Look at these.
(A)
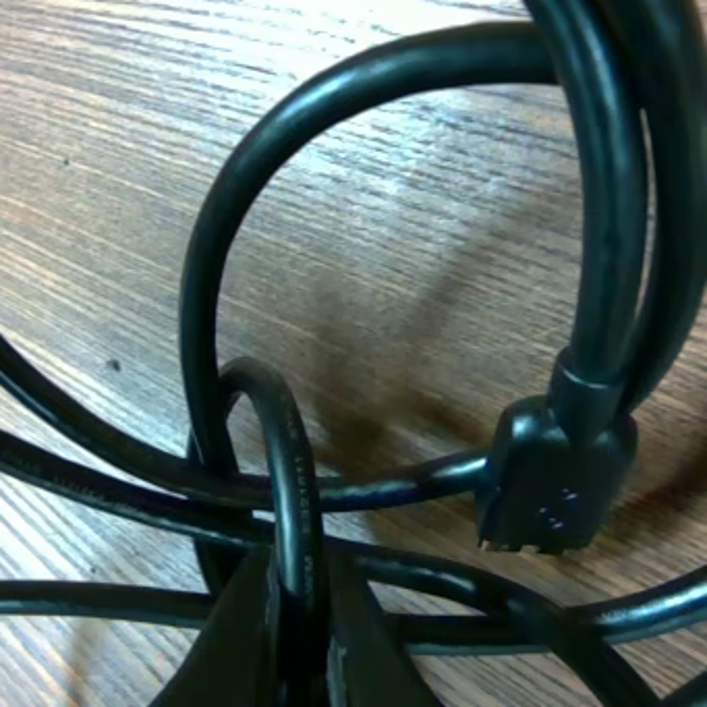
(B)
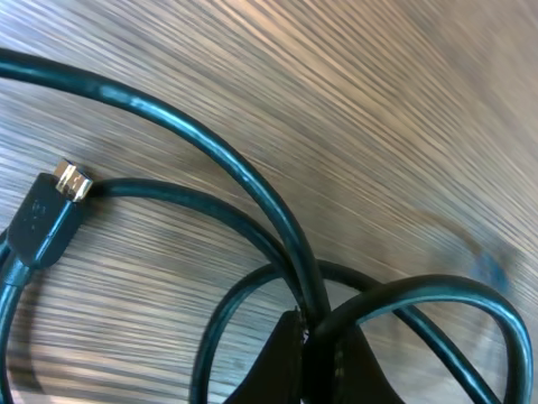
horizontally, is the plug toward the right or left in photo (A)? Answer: Right.
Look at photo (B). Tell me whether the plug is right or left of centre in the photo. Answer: Left.
